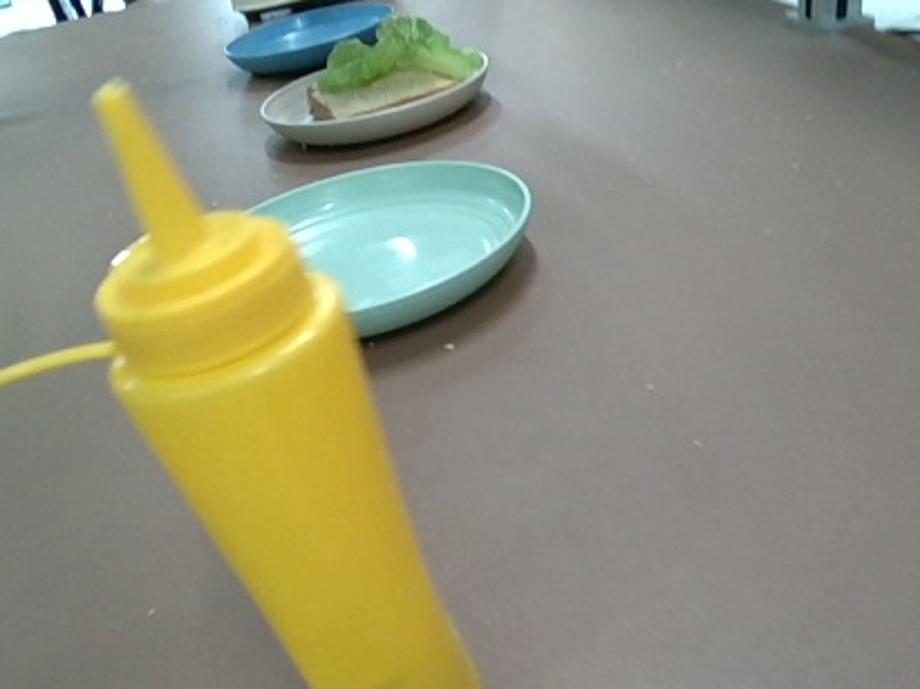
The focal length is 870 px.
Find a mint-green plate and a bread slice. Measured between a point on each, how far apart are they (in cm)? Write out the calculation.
Mint-green plate: pixel (412, 233), depth: about 51.4 cm
Bread slice: pixel (408, 86), depth: about 73.2 cm
Gap in the image plane: about 18.6 cm
Depth gap = 73.2 - 51.4 = 21.8 cm
Total distance = sqrt(gap in the image plane^2 + depth gap^2) = sqrt(18.6^2 + 21.8^2) = 28.7 cm
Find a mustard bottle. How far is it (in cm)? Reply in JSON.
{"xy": [238, 367], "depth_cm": 15.3}
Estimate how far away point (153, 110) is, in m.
0.903
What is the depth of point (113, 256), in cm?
59.3
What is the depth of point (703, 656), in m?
0.253
